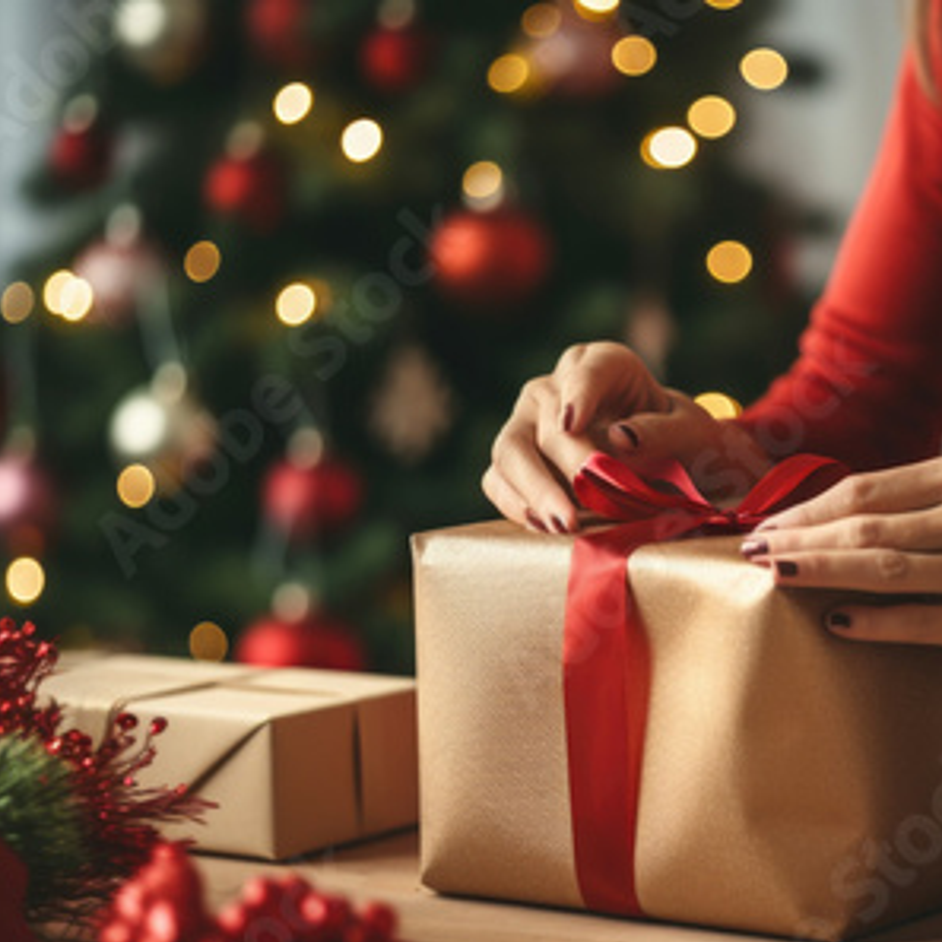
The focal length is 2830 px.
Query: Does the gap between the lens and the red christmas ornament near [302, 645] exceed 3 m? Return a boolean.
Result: False
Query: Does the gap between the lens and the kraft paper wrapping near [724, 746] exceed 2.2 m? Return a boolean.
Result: False
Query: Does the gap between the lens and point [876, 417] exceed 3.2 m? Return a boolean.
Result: False
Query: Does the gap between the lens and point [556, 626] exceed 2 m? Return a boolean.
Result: False
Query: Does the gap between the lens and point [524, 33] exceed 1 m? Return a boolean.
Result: True
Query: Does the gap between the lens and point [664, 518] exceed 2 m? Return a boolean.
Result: False
